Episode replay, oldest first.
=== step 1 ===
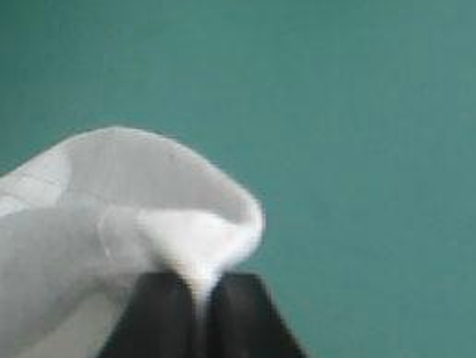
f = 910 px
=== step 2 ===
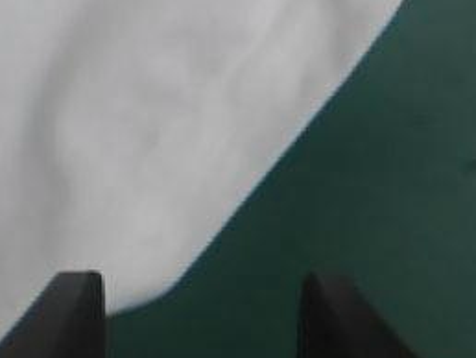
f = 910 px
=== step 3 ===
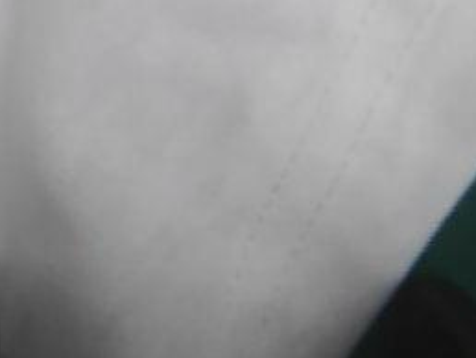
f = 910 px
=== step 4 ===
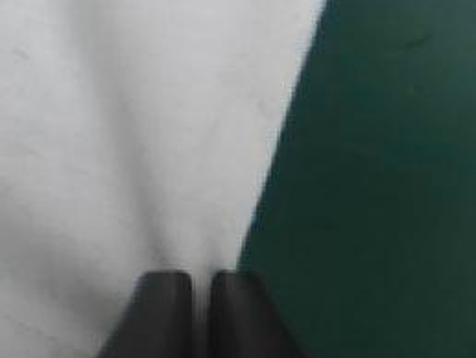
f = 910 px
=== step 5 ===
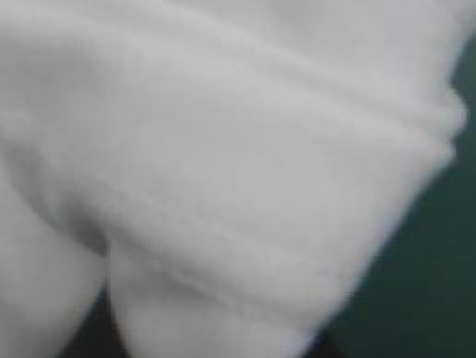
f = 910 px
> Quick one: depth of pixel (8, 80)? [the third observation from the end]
11.9 centimetres
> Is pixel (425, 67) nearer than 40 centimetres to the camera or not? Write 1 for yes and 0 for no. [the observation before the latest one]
1
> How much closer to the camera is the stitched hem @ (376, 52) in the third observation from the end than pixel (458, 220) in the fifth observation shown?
7.1 centimetres
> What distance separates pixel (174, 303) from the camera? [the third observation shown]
12.0 centimetres
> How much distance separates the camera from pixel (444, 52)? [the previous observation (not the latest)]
18.5 centimetres
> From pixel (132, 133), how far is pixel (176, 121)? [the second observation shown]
1.3 centimetres
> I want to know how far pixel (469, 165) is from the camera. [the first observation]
44.7 centimetres
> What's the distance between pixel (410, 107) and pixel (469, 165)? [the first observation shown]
3.9 centimetres
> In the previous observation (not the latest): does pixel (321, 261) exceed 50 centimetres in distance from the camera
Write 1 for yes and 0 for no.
0
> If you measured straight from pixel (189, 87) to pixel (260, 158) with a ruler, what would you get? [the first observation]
4.8 centimetres
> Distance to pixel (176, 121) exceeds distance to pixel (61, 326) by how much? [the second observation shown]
13.5 centimetres
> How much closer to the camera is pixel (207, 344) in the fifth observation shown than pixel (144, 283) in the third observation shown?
2.1 centimetres
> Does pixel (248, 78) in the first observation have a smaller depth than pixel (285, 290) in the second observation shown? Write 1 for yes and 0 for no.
0
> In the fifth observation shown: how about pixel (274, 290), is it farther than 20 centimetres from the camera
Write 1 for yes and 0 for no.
0
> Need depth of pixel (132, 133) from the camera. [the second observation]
24.0 centimetres
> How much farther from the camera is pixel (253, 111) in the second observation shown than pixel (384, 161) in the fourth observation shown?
4.4 centimetres
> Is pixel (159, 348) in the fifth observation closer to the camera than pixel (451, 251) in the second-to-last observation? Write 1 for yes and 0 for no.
1
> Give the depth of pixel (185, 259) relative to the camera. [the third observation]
11.8 centimetres
